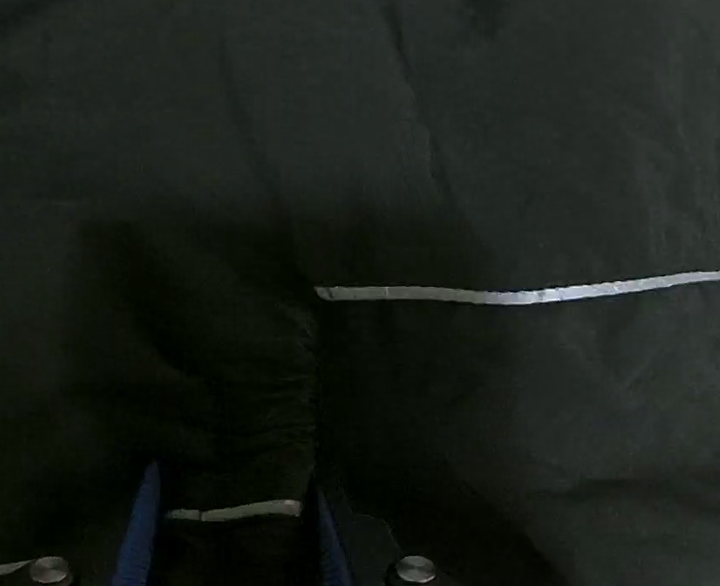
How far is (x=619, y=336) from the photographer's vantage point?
5.99 inches

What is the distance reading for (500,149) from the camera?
0.16 metres

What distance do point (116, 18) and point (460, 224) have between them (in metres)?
0.13

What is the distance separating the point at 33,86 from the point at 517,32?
0.554 feet

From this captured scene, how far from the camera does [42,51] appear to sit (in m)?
0.14

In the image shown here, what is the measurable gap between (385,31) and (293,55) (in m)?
0.04

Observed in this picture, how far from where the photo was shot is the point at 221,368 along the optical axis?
0.13 m

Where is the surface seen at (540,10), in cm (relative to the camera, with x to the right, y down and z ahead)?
(7.5, -10.7, 17.3)

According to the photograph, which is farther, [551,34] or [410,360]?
[551,34]

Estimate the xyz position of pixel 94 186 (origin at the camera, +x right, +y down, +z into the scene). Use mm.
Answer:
(-75, -32, 134)

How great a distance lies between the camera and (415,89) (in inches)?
6.30

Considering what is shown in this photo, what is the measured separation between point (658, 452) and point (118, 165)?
0.645ft

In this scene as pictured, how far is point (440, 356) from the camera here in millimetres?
141

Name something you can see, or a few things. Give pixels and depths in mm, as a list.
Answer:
- bunched cuff [240, 393]: 129 mm

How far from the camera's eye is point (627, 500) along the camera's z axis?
0.492ft

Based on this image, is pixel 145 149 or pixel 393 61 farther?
pixel 393 61

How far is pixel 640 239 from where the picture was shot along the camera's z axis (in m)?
0.16

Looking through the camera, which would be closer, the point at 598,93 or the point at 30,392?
the point at 30,392
